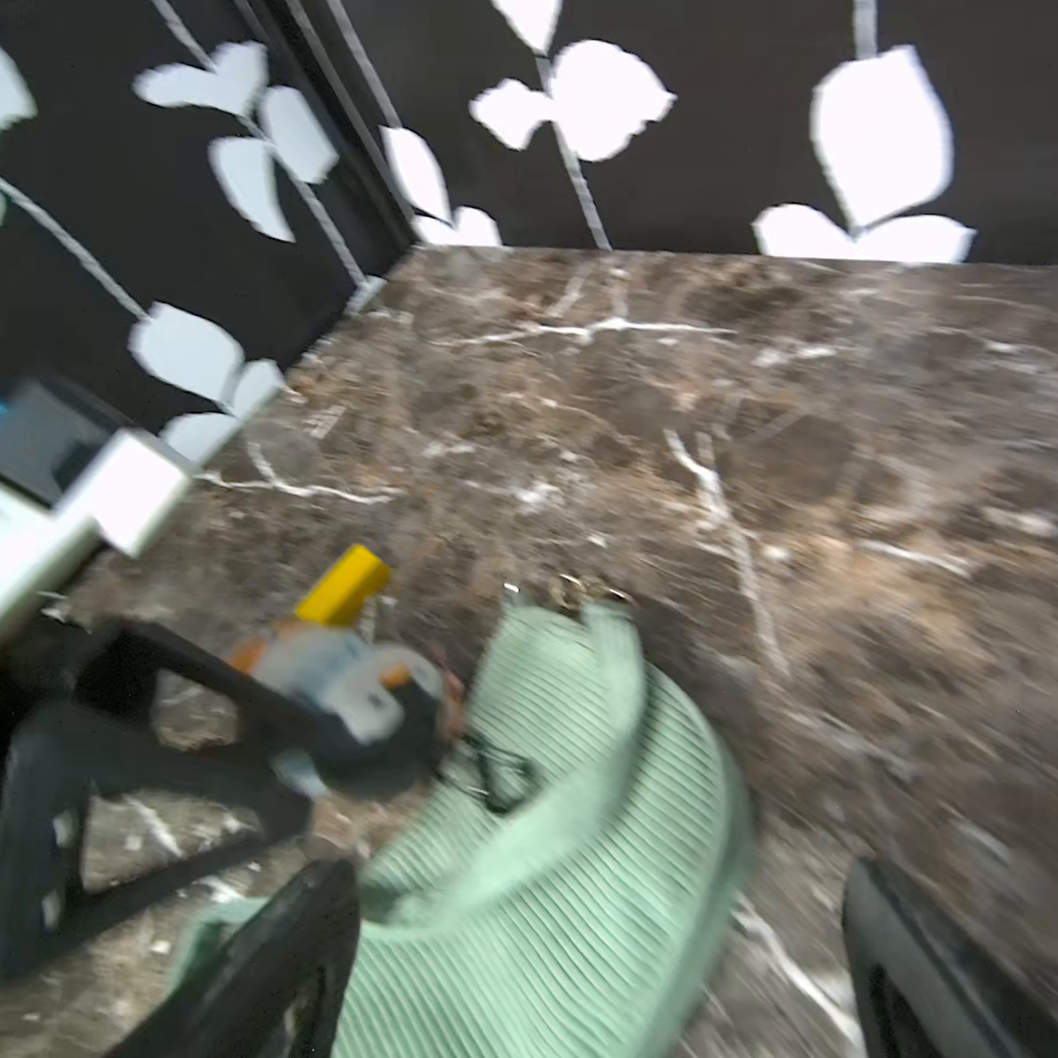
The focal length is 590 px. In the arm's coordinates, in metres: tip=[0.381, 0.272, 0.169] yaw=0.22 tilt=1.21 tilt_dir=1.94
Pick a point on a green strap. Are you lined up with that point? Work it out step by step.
Green strap: pixel (549, 828)
Going straight down, the gripper lands at: (750, 998)
Error right in the image ≈ -0.054 m
Error up in the image ≈ 0.042 m
Image right, in the arm's axes = (cos(yaw), sin(yaw)) = (cos(0.22), sin(0.22)) = (0.976, 0.218)
Image up, in the arm's axes = (-sin(yaw), cos(yaw)) = (-0.218, 0.976)
Move = error right · image right + error up · image up = -0.054 · (0.976, 0.218) + 0.042 · (-0.218, 0.976) = (-0.062, 0.029) m
Goal = tip + move = (0.381, 0.272) + (-0.062, 0.029) = (0.319, 0.301) m
Distance to move = √((-0.062)² + 0.029²) = 0.068 m
Lined up (within 0.02 m)? 0.068 ≥ 0.02, so no
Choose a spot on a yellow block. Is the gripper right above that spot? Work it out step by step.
Yellow block: pixel (361, 575)
Going straight down, the gripper lands at: (750, 998)
Error right in the image ≈ -0.209 m
Error up in the image ≈ 0.209 m
Image right, in the arm's axes = (cos(yaw), sin(yaw)) = (cos(0.22), sin(0.22)) = (0.976, 0.218)
Image up, in the arm's axes = (-sin(yaw), cos(yaw)) = (-0.218, 0.976)
Move = error right · image right + error up · image up = -0.209 · (0.976, 0.218) + 0.209 · (-0.218, 0.976) = (-0.250, 0.158) m
Goal = tip + move = (0.381, 0.272) + (-0.250, 0.158) = (0.131, 0.430) m
Distance to move = √((-0.250)² + 0.158²) = 0.296 m
Lined up (within 0.02 m)? 0.296 ≥ 0.02, so no
